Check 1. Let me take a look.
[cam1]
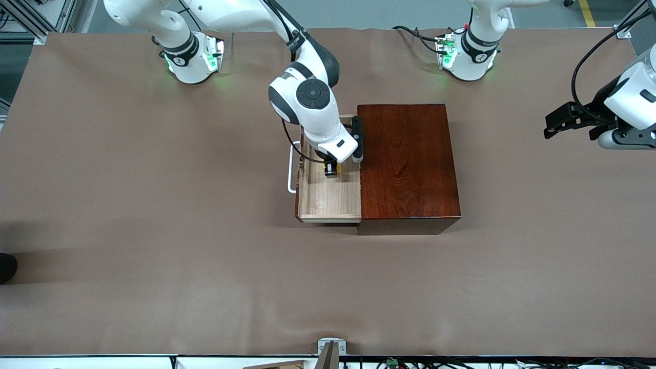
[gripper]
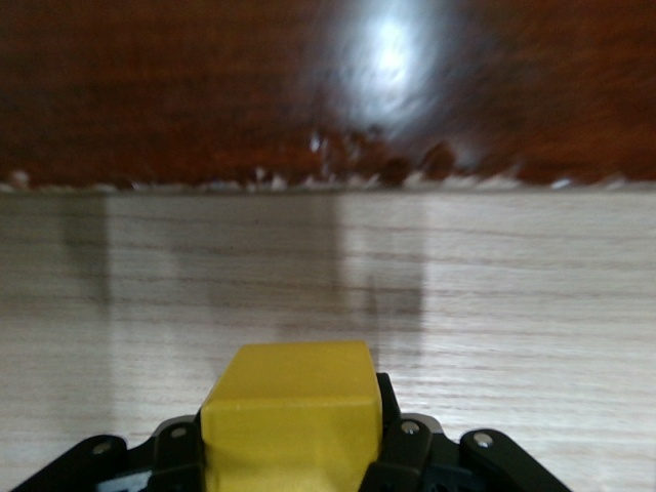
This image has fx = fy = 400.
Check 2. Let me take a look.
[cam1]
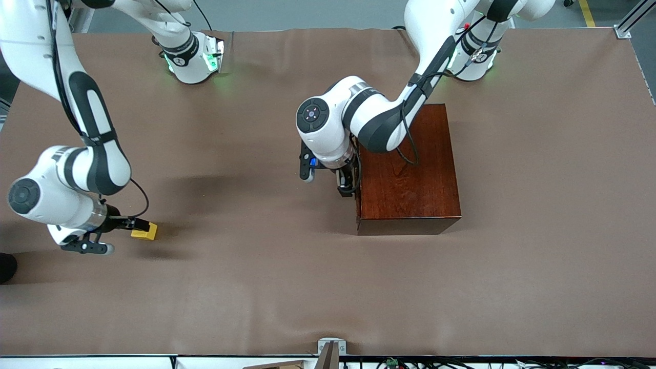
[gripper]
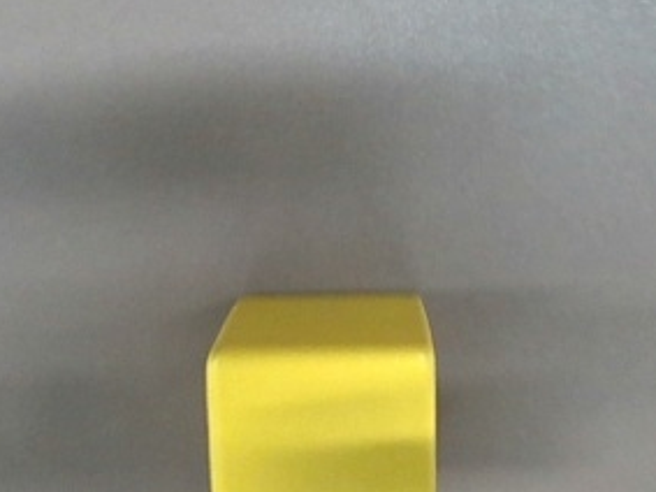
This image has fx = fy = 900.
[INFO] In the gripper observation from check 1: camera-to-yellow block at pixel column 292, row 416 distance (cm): 10.7
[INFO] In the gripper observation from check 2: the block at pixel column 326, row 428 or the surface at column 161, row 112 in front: block at pixel column 326, row 428
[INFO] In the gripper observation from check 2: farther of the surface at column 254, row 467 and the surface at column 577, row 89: surface at column 577, row 89
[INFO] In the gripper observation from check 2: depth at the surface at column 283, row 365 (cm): 18.7
